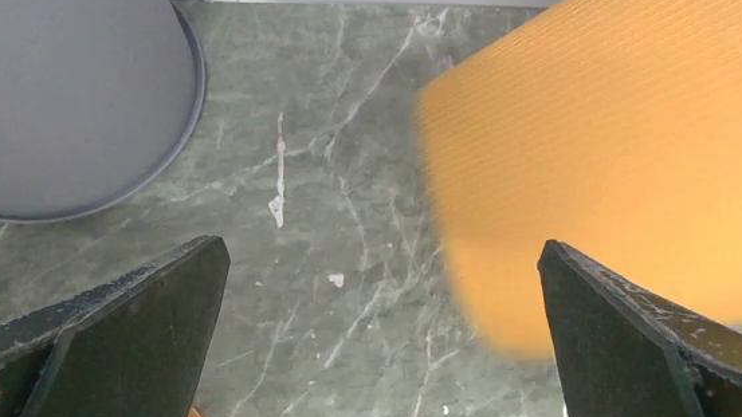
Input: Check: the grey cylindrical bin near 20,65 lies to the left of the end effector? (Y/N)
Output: Y
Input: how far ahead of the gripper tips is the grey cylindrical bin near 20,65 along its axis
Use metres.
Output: approx. 0.161 metres
